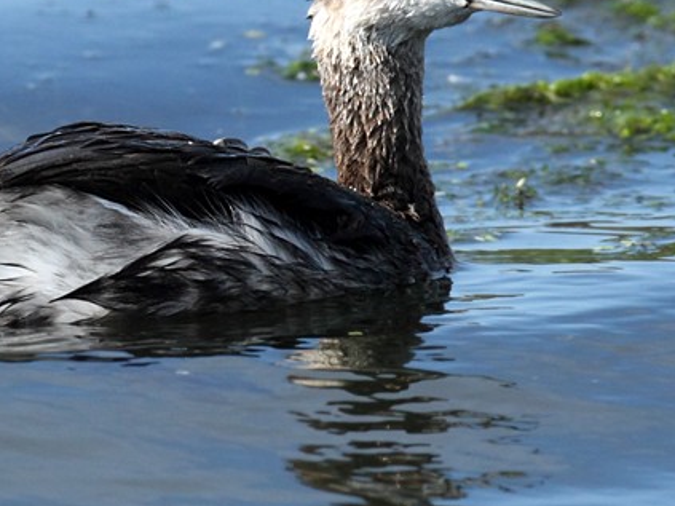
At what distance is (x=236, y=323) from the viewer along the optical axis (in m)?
7.79

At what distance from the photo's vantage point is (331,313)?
7.97m

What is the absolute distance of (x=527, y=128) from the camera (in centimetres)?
1026

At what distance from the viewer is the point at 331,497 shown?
6425 mm

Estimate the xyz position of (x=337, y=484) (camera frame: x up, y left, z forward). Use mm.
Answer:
(-605, 0, 6506)

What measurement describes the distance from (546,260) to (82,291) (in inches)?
70.4

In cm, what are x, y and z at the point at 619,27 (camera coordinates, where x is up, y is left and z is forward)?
(106, -133, 1165)

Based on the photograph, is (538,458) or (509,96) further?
(509,96)

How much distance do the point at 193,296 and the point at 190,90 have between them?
3163 millimetres

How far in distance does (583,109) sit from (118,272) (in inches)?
133

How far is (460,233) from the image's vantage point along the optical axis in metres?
9.03

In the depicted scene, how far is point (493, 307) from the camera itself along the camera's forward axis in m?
8.02

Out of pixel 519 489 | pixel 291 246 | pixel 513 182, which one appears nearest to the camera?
pixel 519 489

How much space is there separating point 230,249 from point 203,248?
0.10m

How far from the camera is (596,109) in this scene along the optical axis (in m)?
10.4

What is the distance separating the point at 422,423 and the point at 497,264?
1.70 metres

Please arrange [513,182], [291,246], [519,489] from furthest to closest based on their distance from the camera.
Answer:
[513,182]
[291,246]
[519,489]

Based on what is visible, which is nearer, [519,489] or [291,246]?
[519,489]

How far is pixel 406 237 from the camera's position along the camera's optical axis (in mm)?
8276

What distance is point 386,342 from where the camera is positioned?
7.70 metres

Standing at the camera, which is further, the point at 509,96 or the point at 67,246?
the point at 509,96

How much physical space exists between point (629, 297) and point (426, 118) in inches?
102

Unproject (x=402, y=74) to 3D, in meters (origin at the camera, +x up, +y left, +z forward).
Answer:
(0.63, -0.23, 8.76)
